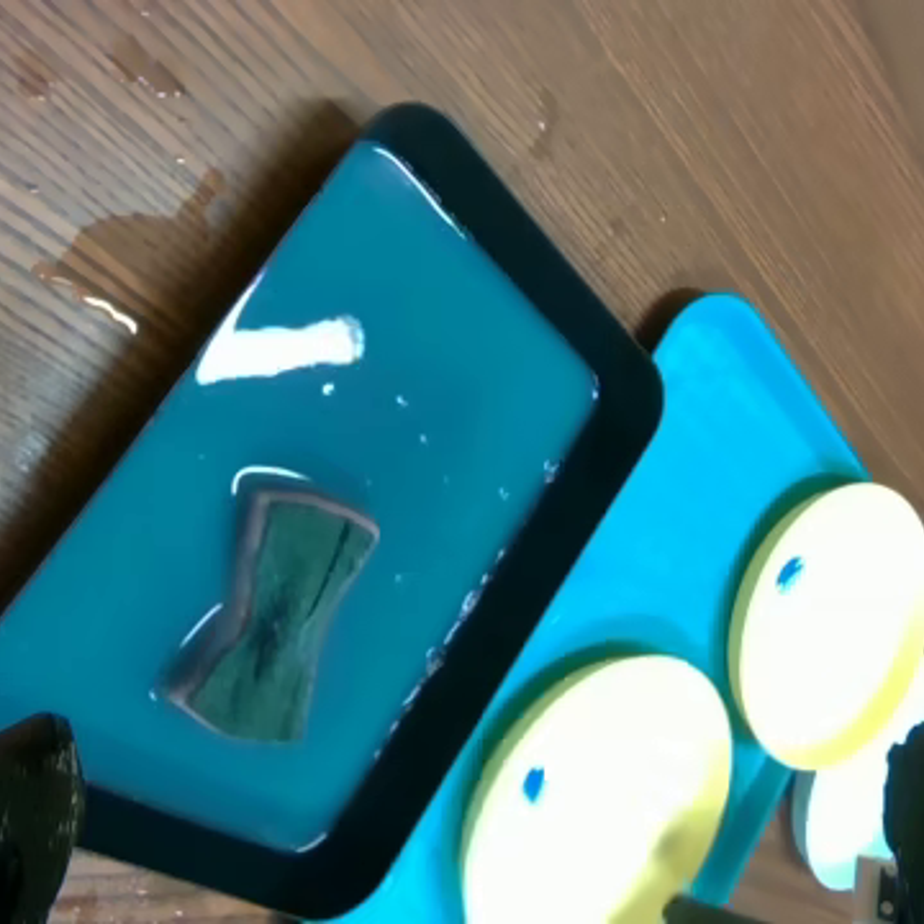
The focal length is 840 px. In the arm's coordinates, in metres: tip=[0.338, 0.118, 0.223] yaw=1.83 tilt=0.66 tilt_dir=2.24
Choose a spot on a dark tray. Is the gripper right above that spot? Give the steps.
Dark tray: pixel (429, 334)
Where the gripper would land: (83, 442)
Offset right in the image ≈ 0.135 m
Offset up in the image ≈ 0.033 m
Image right, in the arm's axes = (cos(yaw), sin(yaw)) = (cos(1.83), sin(1.83)) = (-0.256, 0.967)
Image up, in the arm's axes = (-sin(yaw), cos(yaw)) = (-0.967, -0.256)
Move = offset right × image right + offset up × image up = 0.135 × (-0.256, 0.967) + 0.033 × (-0.967, -0.256) = (-0.066, 0.122) m
New position = tip + move = (0.338, 0.118) + (-0.066, 0.122) = (0.272, 0.240) m
Distance to move = √((-0.066)² + 0.122²) = 0.139 m
Lined up (within 0.02 m)? 0.139 ≥ 0.02, so no
